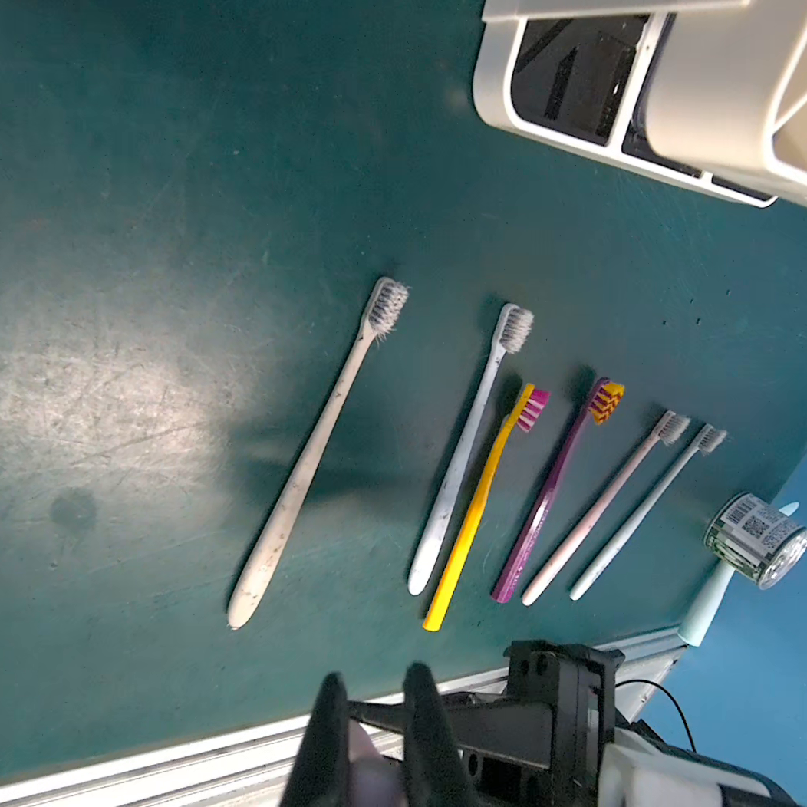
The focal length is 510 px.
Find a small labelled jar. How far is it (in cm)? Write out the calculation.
Pixel: (756, 539)
Edge pixels: (735, 569), (777, 509)
Apparent size = sqrt((777 - 735)**2 + (569 - 509)**2) = 73 px
True size ~ 7.1 cm
Depth = focal length * true size / apparent size = 510 * 7.1 / 73 = 49.6 cm
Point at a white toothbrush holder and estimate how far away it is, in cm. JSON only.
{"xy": [705, 118], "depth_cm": 12.8}
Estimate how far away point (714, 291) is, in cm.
35.1
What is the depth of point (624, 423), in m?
0.375
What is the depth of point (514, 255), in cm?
25.3
